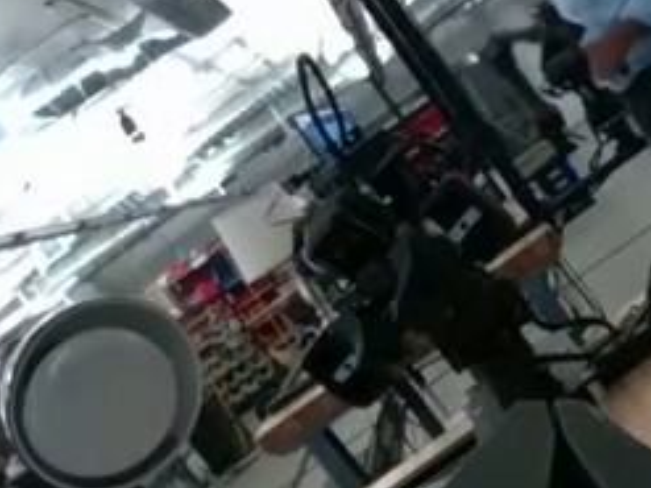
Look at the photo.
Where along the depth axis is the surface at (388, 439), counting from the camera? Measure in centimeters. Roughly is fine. 232
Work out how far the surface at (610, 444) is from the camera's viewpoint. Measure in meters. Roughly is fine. 0.09
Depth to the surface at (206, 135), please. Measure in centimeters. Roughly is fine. 478
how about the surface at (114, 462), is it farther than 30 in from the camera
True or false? False.
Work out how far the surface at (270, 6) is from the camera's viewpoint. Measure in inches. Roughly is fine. 187
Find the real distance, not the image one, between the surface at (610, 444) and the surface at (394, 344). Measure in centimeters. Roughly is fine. 58
